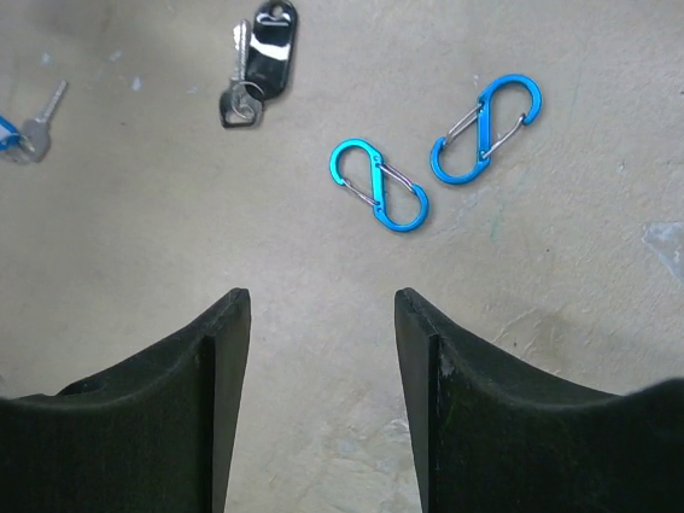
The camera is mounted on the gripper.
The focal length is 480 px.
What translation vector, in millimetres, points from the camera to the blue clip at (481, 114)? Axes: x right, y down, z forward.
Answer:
(64, -55, 193)
